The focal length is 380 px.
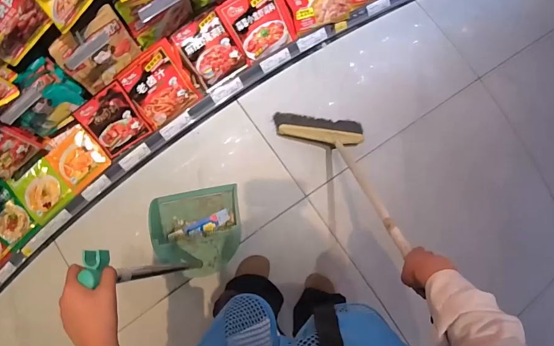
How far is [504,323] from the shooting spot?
1.040 ft

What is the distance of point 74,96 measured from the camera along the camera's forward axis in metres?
0.834

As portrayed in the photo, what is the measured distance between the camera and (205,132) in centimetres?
122.6

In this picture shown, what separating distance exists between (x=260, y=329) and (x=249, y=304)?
0.043 metres

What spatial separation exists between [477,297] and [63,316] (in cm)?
47.7

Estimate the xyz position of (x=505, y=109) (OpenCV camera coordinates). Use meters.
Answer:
(0.815, -0.257, 1.190)

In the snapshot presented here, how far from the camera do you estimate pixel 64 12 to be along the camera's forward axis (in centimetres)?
58.8

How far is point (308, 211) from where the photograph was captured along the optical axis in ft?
3.816

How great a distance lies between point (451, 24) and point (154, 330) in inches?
60.15

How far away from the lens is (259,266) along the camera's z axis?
1113 mm

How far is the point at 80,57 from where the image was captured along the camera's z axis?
676 millimetres

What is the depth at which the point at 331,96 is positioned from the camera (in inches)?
48.26

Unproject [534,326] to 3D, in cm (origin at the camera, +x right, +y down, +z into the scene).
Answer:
(99.0, 55.4, 112.7)

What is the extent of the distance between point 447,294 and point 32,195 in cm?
110.5

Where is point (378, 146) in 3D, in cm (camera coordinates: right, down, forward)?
(31.9, -9.0, 118.7)

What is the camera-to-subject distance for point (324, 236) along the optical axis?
1.140 metres

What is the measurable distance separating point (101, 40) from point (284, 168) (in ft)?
2.296
